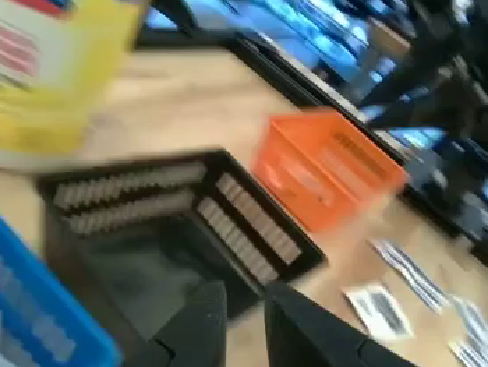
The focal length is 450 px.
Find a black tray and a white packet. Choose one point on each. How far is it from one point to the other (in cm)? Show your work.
Black tray: pixel (165, 223), depth ≈ 33.0 cm
White packet: pixel (375, 304), depth ≈ 38.8 cm
Difference across the image ≈ 18.9 cm
Depth difference = 38.8 - 33.0 = 5.8 cm
Straight-line distance = √(difference across the image² + depth difference²) = √(18.9² + 5.8²) = 19.8 cm
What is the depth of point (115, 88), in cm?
43.9
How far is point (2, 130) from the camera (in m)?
0.270
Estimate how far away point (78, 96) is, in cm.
27.3
